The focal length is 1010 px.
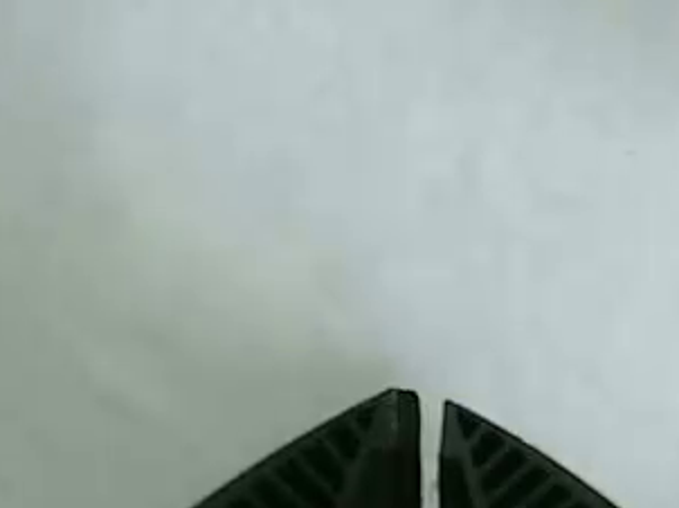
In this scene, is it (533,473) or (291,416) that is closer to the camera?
(533,473)

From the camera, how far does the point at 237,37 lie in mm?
143

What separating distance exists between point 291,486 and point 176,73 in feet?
0.204

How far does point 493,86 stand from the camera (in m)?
0.137

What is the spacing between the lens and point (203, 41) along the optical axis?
0.144 metres

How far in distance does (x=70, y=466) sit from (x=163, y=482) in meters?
0.012

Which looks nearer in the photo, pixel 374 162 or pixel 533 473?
pixel 533 473

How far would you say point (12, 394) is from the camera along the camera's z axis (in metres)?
0.141

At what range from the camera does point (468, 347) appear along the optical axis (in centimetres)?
13.3

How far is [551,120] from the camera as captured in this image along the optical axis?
13.6 centimetres

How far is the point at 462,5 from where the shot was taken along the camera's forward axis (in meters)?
0.139

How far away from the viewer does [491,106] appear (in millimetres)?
137

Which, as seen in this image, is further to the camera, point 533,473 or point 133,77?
point 133,77

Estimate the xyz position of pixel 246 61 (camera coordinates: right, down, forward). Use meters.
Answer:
(-0.012, -0.026, 0.142)

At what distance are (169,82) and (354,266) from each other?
0.036 meters

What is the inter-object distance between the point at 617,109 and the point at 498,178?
19mm

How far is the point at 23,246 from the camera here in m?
0.144

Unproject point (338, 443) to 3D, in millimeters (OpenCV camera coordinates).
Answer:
(0, 22, 119)

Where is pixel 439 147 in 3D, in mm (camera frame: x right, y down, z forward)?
(14, -15, 137)

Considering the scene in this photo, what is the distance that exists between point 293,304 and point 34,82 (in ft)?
0.153

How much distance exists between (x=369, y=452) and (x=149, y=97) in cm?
6.0
